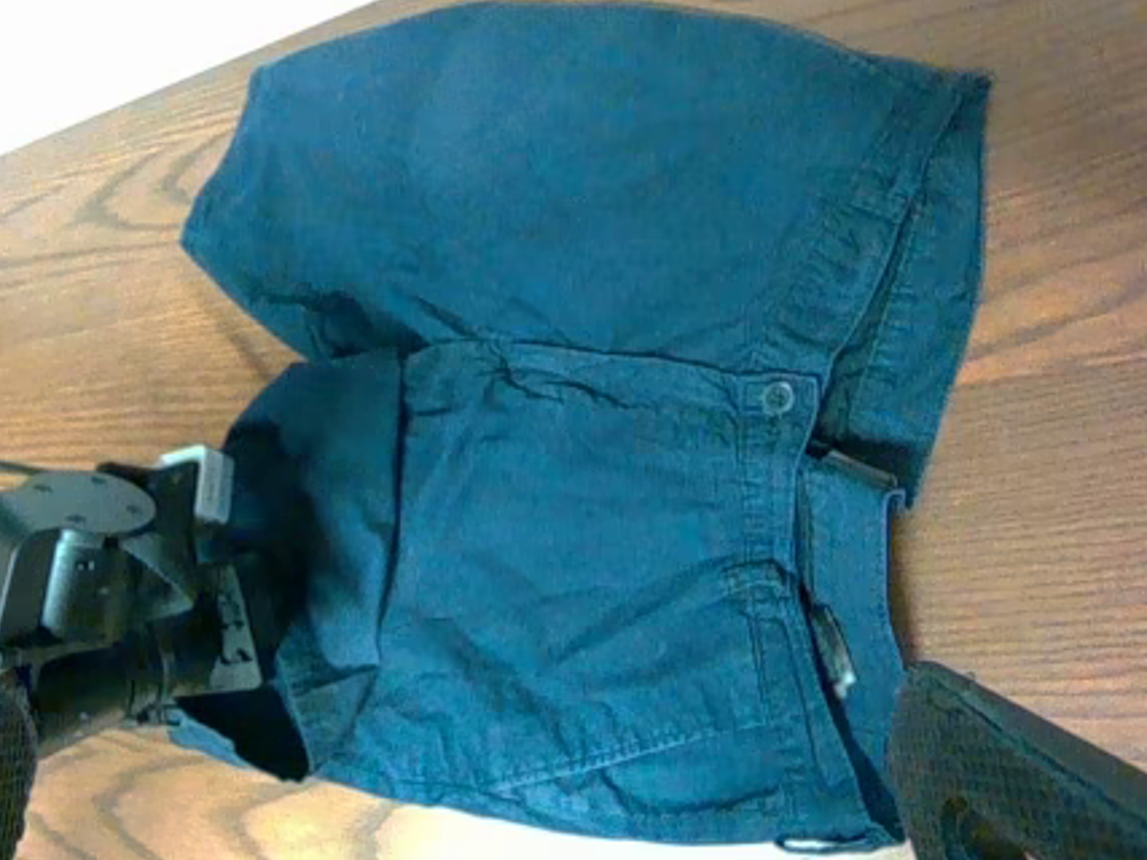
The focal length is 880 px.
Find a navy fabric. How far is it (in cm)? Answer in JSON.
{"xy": [597, 221], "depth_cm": 49.5}
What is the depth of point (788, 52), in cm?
47.4
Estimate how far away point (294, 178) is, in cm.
60.1
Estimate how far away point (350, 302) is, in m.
0.56
